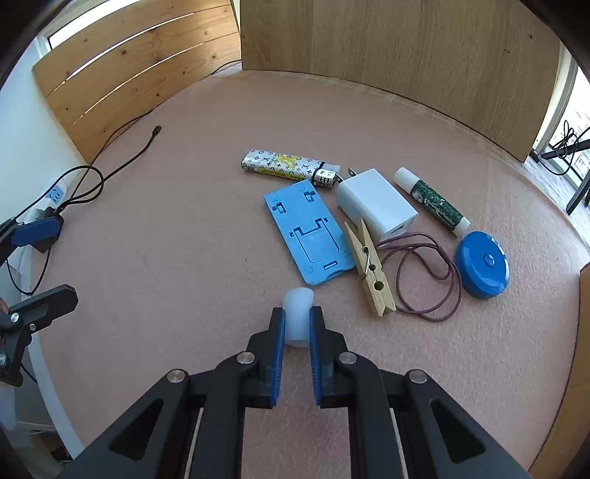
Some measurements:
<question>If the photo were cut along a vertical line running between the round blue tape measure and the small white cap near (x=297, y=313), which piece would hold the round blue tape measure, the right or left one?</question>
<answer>Right.</answer>
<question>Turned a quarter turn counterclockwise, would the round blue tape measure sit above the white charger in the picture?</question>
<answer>Yes.</answer>
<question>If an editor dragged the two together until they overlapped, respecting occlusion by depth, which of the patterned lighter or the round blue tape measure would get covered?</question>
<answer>The patterned lighter.</answer>
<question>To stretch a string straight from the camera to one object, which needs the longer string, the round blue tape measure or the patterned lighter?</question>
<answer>The patterned lighter.</answer>
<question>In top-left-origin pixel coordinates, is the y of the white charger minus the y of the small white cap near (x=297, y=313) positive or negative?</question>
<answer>Negative.</answer>
